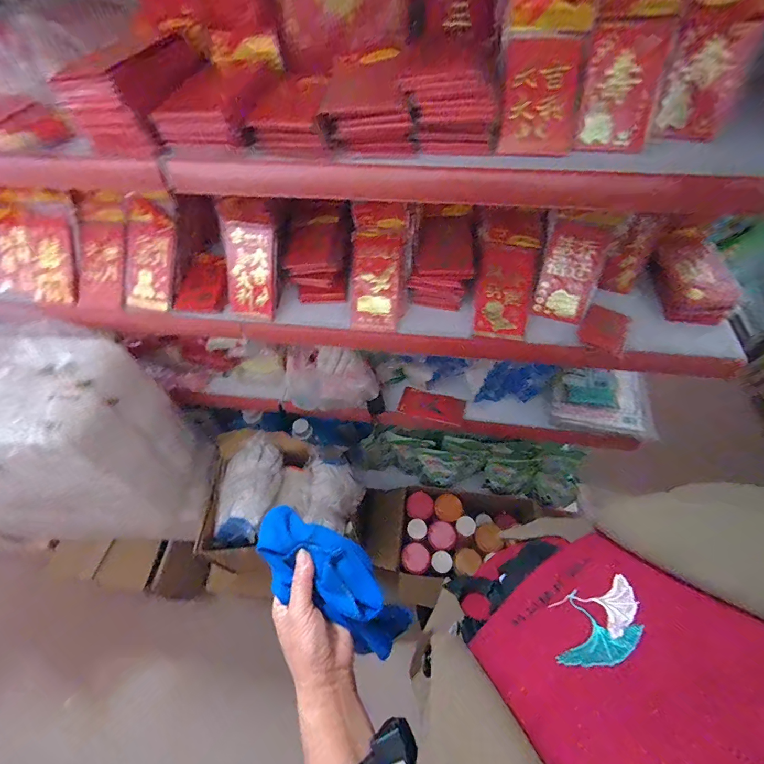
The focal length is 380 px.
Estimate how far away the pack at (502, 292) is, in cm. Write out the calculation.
Edge pixels: (511, 246), (497, 338)
Actual span ≈ 16.7 cm
Span in pixels = √((511 − 497)² + (338 − 246)²) = 93 px
Depth = focal length × actual span / span in pixels = 380 × 16.7 / 93 = 68.2 cm
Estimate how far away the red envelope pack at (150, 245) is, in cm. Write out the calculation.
Edge pixels: (154, 191), (148, 310)
Actual span ≈ 22.6 cm
Span in pixels = √((154 − 148)² + (310 − 191)²) = 119 px
Depth = focal length × actual span / span in pixels = 380 × 22.6 / 119 = 72.2 cm
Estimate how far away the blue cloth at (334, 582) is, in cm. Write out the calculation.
Edge pixels: (260, 525), (412, 625)
Actual span ≈ 19.3 cm
Span in pixels = √((412 − 260)² + (625 − 525)²) = 182 px
Depth = focal length × actual span / span in pixels = 380 × 19.3 / 182 = 40.3 cm
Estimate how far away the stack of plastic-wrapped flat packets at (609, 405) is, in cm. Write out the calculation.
Edge pixels: (551, 399), (650, 407)
Actual span ≈ 23.4 cm
Span in pixels = √((650 − 551)² + (407 − 399)²) = 99 px
Depth = focal length × actual span / span in pixels = 380 × 23.4 / 99 = 89.8 cm
